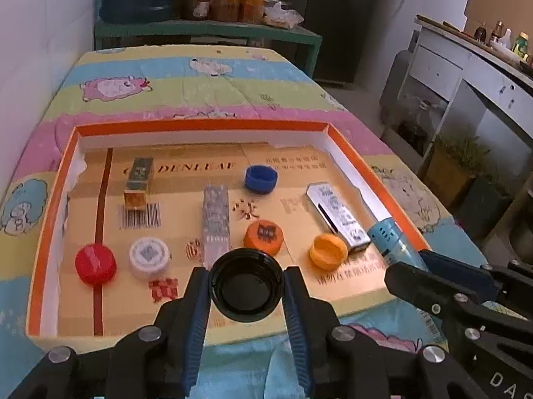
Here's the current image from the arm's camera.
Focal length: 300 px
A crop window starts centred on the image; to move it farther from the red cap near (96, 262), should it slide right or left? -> Right.
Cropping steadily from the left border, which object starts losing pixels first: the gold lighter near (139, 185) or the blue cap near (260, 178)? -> The gold lighter.
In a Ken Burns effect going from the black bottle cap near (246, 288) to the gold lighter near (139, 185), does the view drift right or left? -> Left.
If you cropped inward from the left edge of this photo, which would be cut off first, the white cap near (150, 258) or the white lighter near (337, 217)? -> The white cap.
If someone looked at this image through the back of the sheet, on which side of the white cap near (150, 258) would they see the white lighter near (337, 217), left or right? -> Left.
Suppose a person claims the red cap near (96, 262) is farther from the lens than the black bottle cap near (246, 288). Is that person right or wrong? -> Right.
